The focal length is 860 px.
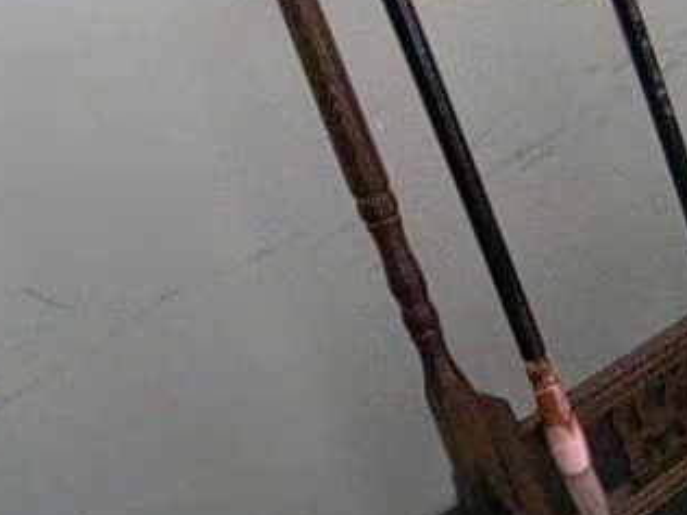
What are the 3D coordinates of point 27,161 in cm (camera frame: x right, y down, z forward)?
(-13.8, -4.2, 37.5)

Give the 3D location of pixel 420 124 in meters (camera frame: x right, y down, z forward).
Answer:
(0.039, -0.067, 0.430)

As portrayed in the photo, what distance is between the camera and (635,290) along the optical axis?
0.49 m

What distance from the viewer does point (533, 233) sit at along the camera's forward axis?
462mm

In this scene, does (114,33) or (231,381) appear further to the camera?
(231,381)

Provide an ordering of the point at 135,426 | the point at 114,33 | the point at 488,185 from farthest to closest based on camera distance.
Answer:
the point at 488,185
the point at 135,426
the point at 114,33

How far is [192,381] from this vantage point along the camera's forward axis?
1.373 ft

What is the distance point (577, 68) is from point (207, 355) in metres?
0.24

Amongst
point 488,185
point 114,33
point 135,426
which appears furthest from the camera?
point 488,185

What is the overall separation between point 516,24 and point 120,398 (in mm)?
270

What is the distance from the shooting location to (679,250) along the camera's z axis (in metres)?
0.49

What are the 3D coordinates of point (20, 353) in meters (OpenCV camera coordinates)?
(-0.146, 0.043, 0.390)

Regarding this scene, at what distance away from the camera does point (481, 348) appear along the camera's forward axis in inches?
18.28

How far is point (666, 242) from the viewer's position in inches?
19.32

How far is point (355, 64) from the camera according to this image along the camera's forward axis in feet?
1.35

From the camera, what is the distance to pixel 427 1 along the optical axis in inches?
16.44

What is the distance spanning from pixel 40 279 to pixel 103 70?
97mm

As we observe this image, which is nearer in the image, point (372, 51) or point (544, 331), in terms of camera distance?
point (372, 51)

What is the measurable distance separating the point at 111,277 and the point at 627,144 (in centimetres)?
28.3

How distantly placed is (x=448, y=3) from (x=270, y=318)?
17.9cm

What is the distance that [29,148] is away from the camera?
14.72 inches

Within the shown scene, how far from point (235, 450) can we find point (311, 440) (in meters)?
0.04

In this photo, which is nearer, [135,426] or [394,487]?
[135,426]
